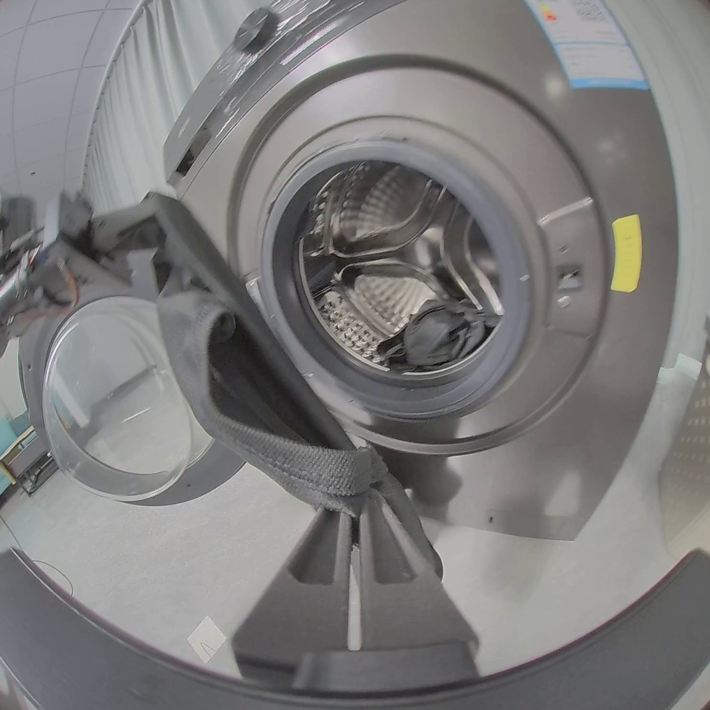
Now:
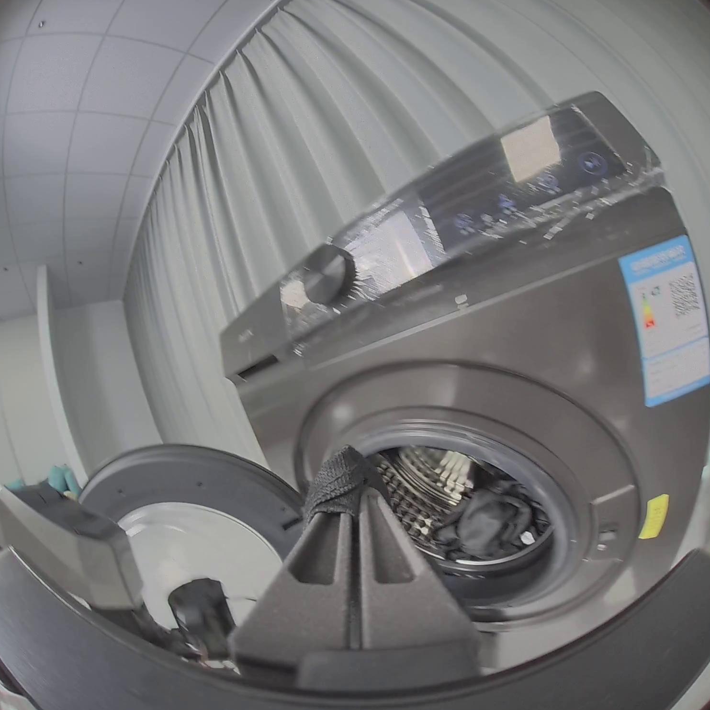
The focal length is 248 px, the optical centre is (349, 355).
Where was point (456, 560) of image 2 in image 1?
[402, 372]
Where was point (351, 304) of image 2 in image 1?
[272, 44]
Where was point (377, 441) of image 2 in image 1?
[300, 175]
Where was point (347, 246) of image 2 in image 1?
[273, 9]
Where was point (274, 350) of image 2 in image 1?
[206, 120]
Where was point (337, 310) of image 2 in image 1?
[261, 53]
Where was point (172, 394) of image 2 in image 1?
hidden
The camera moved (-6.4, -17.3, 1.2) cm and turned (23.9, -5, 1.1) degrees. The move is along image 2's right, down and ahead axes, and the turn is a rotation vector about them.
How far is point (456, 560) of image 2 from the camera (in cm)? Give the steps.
In image 1: (402, 372)
Lens distortion: too large to triangulate
Estimated depth ≈ 32.8 cm
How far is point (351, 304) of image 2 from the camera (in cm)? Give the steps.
In image 1: (272, 44)
Lens distortion: too large to triangulate
Estimated depth ≈ 23.2 cm
